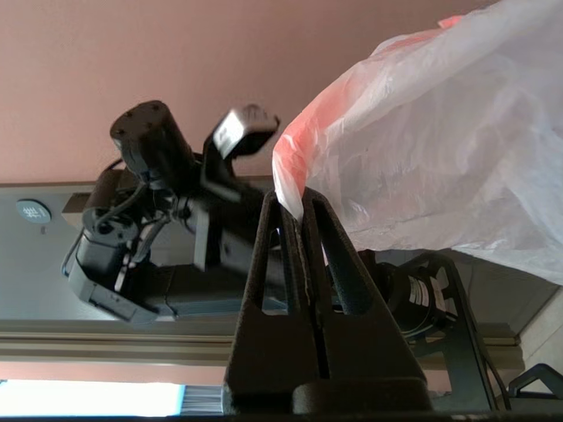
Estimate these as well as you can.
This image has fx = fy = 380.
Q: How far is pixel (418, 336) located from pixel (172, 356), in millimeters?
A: About 740 mm
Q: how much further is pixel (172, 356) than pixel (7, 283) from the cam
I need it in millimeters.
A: About 147 mm
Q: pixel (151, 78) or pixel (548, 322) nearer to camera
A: Pixel (151, 78)
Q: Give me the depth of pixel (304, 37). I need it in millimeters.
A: About 439 mm
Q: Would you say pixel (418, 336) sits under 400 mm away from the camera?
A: No
